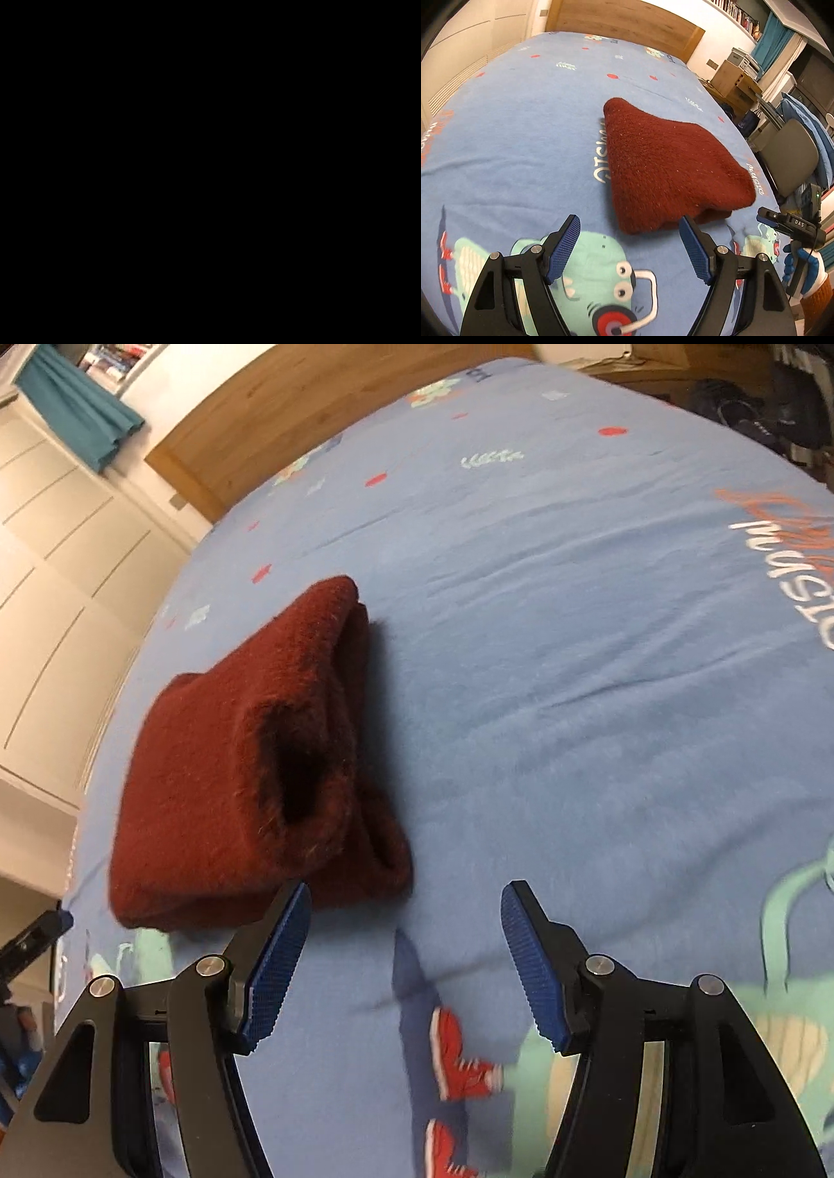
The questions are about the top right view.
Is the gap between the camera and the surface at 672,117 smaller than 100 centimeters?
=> yes
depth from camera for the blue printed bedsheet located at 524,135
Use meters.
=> 0.251 meters
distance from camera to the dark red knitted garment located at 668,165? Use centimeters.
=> 23.6 centimeters
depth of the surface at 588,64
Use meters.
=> 0.544 meters
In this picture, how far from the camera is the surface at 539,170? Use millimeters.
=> 228 millimeters
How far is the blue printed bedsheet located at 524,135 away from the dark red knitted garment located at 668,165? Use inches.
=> 10.6 inches
